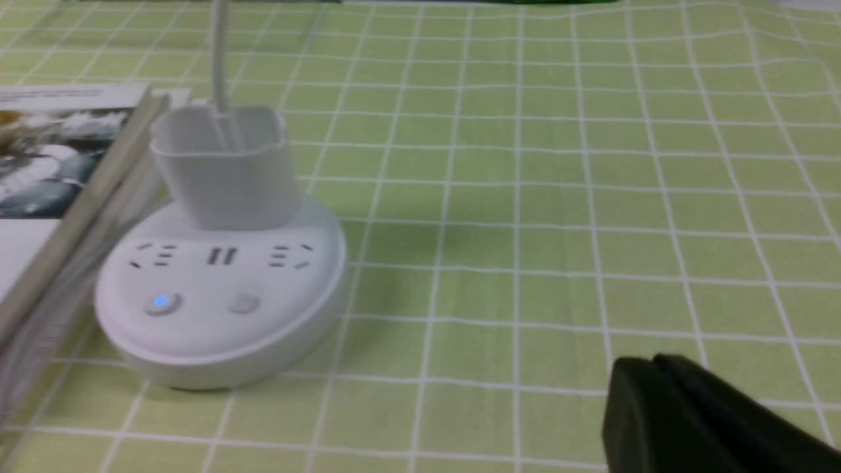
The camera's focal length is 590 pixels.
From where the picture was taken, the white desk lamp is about 32.2 cm away.
